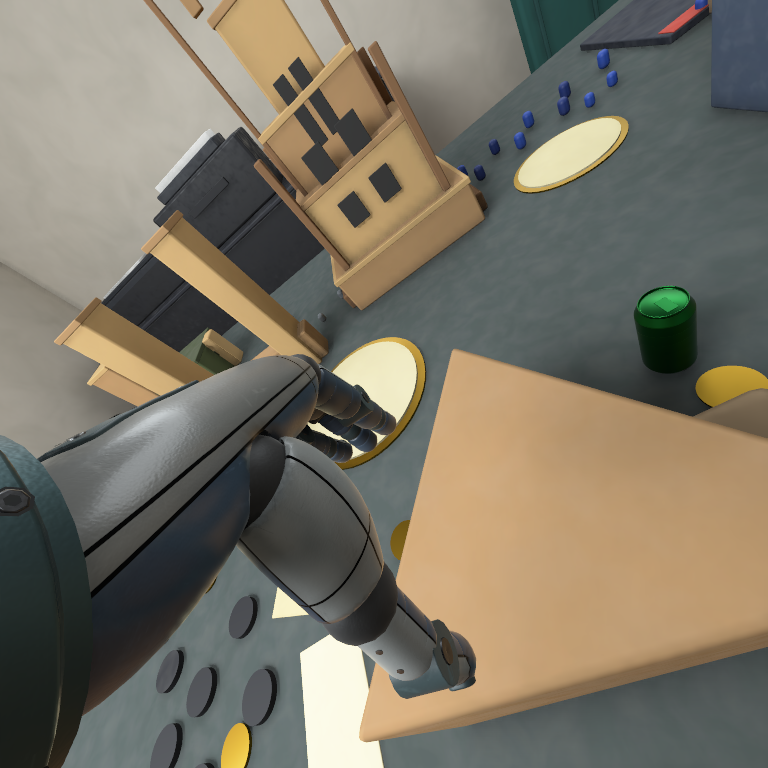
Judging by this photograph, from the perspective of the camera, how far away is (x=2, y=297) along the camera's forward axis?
2941 millimetres

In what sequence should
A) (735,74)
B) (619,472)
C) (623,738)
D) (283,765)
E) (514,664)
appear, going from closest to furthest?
(514,664) → (619,472) → (623,738) → (283,765) → (735,74)

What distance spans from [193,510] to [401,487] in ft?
2.138

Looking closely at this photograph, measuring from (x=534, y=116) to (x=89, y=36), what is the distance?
3044 mm

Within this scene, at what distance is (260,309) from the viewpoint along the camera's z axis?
98.4cm

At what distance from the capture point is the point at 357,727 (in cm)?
49.3

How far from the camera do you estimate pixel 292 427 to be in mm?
99

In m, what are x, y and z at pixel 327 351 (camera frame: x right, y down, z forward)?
(-0.187, -0.108, 1.144)

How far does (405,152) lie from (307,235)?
161.1cm

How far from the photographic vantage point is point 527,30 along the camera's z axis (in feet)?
7.868

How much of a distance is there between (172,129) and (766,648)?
3.811 metres

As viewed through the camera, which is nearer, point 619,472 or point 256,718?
point 619,472

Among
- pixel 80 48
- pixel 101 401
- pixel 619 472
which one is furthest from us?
pixel 101 401

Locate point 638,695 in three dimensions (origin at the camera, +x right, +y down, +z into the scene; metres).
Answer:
(0.265, 0.325, 0.360)

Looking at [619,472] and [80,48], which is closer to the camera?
[619,472]

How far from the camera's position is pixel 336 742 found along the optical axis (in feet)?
1.634

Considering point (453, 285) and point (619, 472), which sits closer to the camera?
point (619, 472)

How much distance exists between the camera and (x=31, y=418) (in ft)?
8.696

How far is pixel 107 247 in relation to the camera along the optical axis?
314.7 centimetres

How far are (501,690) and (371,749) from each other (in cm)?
35.8

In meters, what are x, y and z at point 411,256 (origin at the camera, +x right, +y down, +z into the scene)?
(0.086, -0.397, 1.074)

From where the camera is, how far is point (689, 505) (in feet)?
0.821

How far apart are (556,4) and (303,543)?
3639 mm
